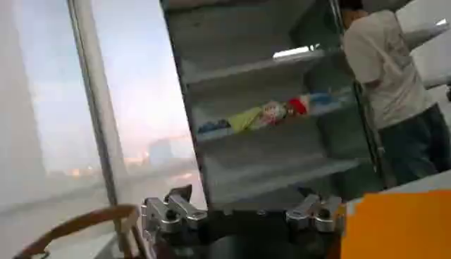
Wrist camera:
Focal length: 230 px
[request] Tell me if the T-shirt is wider than 5.4 inches. (yes/no)
[reply] Yes.
[request] Tell me the actual length of the T-shirt. [inches] Roughly is fine.
[reply] 23 inches.
[request] Determine the distance from the T-shirt located at <376, 48> to the fabric located at <416, 140>. [inches] Roughly is fine.
[reply] 20 inches.
[request] Can you tell how far the fabric located at <416, 140> is from the camera? [inches] Roughly is fine.
[reply] 47 inches.
[request] distance from camera to the T-shirt? [inches] Roughly is fine.
[reply] 47 inches.
